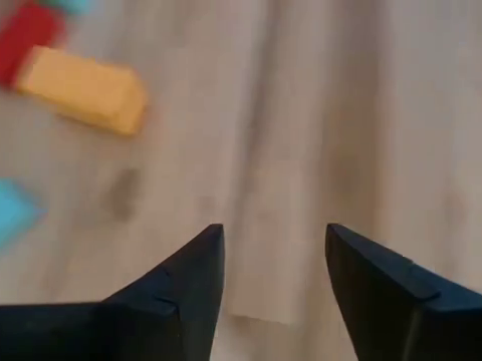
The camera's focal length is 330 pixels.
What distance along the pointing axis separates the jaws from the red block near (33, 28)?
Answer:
5 inches.
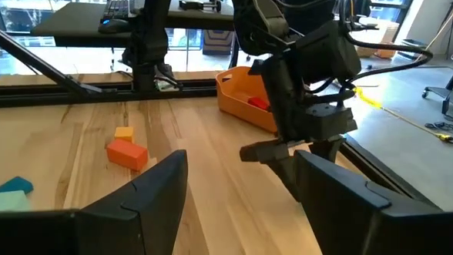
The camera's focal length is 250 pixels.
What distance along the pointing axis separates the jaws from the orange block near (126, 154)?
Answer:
10 inches.
